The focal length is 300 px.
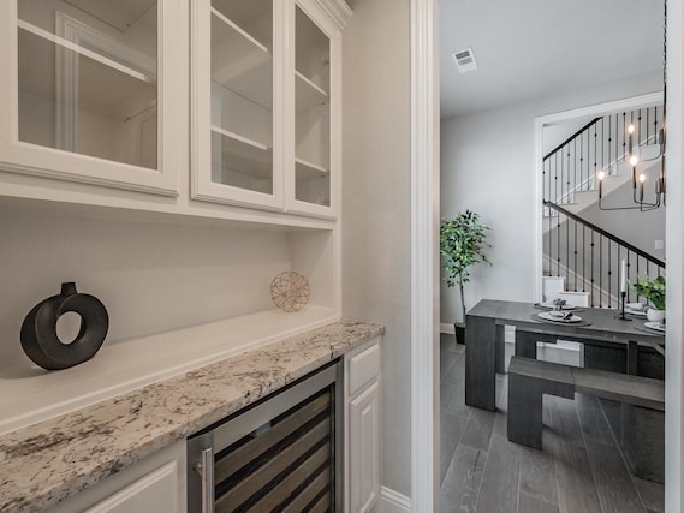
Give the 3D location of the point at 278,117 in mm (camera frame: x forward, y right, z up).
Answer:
(1266, -264, 579)

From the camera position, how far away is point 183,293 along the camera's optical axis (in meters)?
1.27

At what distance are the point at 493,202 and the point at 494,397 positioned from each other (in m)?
2.61

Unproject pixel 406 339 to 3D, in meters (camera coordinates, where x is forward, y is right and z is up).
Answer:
(1.42, 0.30, -0.39)

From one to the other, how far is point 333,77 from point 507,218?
3255mm

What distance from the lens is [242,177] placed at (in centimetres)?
115

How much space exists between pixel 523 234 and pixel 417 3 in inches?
128

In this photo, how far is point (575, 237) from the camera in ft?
15.3

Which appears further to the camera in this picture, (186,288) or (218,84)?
(186,288)

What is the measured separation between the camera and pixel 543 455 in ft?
6.08

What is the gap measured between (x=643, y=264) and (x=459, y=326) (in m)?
2.90

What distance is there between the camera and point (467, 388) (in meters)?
2.48

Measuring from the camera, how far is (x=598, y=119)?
487 cm

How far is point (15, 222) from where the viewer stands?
0.87 meters

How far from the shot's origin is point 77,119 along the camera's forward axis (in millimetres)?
780

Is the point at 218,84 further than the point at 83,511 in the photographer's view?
Yes

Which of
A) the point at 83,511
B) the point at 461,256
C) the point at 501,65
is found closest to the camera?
the point at 83,511

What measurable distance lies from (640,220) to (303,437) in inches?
253

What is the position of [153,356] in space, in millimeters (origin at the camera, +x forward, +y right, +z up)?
(914, -564, -299)

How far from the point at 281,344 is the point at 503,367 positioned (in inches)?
107

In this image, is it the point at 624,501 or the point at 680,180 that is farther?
the point at 624,501

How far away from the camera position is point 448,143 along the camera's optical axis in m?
4.39

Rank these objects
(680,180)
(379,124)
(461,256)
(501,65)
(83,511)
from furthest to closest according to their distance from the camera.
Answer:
(461,256) > (501,65) > (379,124) > (680,180) > (83,511)
